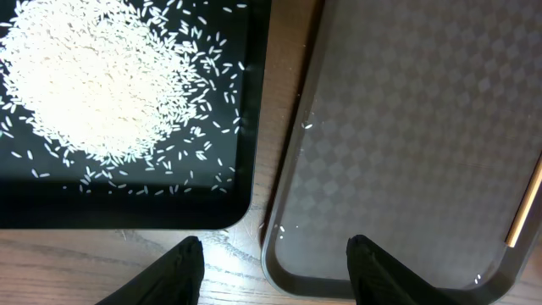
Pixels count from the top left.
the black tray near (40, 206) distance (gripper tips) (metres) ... 0.200
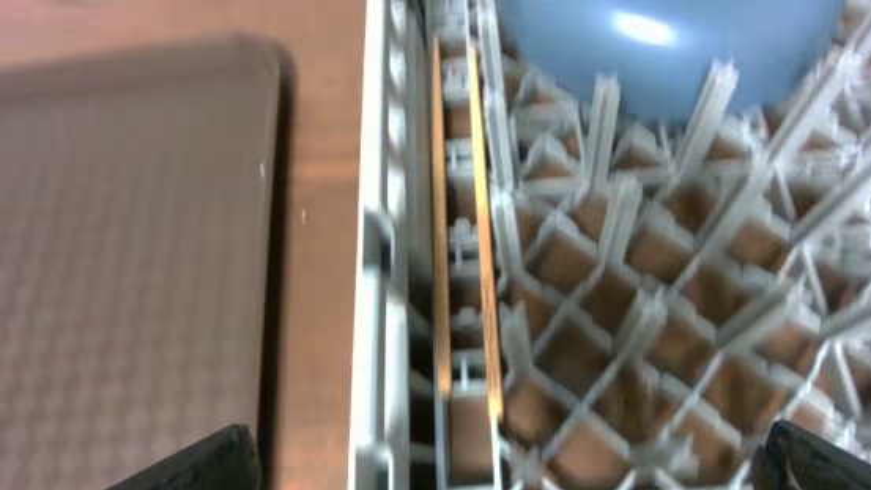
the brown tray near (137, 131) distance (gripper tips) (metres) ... 0.399
